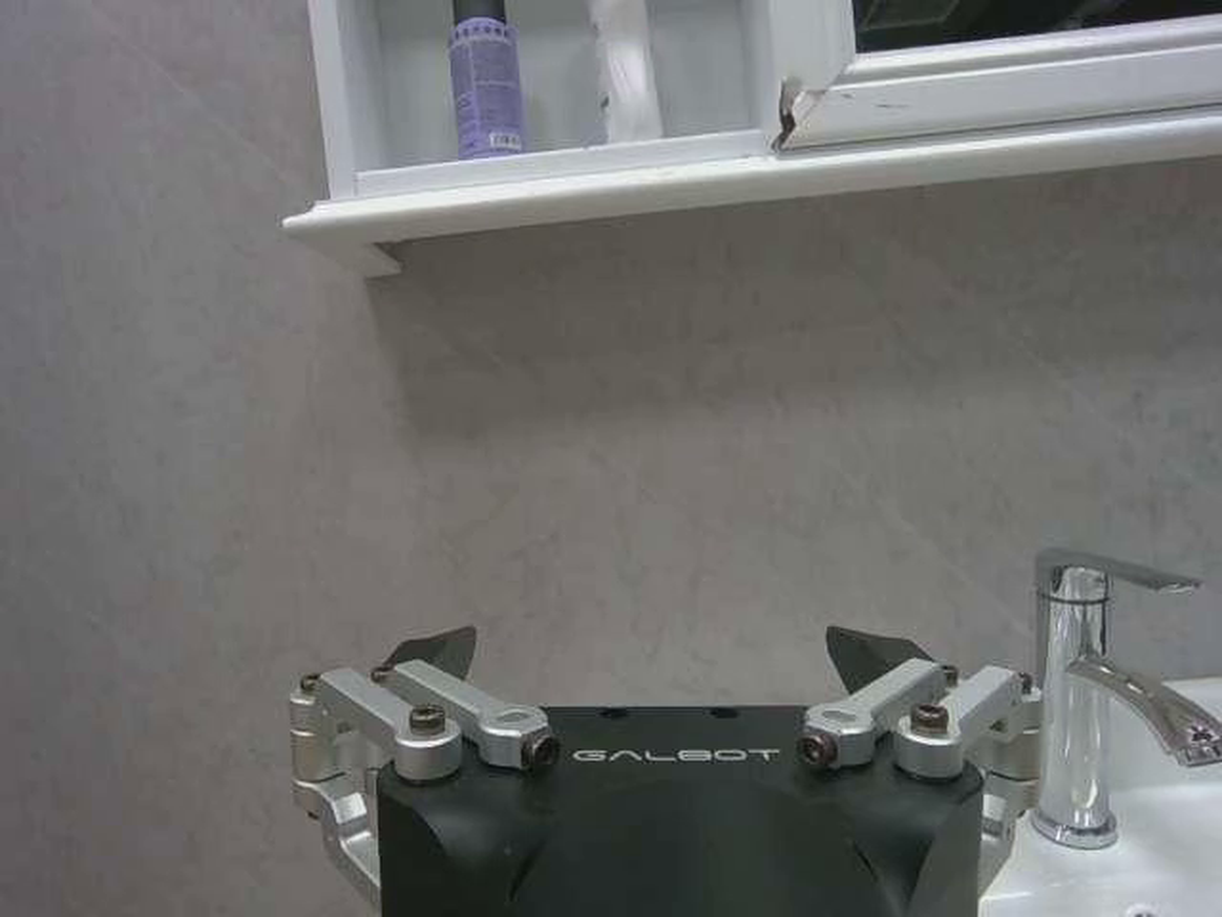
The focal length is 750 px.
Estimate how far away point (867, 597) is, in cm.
57.0
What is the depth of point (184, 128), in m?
0.563
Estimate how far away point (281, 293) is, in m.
0.568
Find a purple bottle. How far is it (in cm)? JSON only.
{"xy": [487, 79], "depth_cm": 47.1}
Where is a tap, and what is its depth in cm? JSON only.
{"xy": [1079, 698], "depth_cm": 48.1}
